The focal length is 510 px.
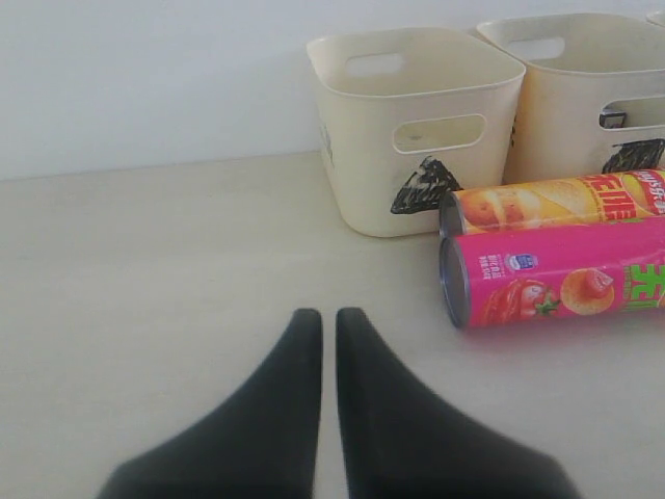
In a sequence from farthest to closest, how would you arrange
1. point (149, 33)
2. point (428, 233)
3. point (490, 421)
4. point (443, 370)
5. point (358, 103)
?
point (149, 33) > point (428, 233) > point (358, 103) > point (443, 370) > point (490, 421)

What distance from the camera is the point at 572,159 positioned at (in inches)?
18.22

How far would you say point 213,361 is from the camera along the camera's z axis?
1.216ft

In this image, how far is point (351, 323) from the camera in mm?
106

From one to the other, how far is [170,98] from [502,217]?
16.99 inches

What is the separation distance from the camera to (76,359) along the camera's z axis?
380 mm

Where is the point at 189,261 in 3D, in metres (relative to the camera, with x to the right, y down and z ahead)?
(-0.132, 0.033, 0.481)

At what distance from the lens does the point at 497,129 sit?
0.447m

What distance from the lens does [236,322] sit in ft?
1.326

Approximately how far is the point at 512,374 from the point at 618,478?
0.272 feet

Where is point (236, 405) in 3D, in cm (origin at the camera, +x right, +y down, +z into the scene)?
(-1.4, 2.6, 7.5)

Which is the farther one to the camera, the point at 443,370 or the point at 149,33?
the point at 149,33

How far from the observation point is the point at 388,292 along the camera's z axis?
42.6 centimetres

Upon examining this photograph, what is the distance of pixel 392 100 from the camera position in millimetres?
402

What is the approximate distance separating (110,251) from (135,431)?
22.8cm

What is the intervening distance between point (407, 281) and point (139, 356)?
220mm

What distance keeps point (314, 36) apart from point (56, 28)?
11.38 inches

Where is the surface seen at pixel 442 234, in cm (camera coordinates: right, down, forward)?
(10.1, 0.7, 46.3)

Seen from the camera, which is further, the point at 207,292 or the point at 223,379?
the point at 207,292

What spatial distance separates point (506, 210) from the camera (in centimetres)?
40.6

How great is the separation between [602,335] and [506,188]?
0.131m

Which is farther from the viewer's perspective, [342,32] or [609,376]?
[342,32]

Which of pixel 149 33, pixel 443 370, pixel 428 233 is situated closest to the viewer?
pixel 443 370
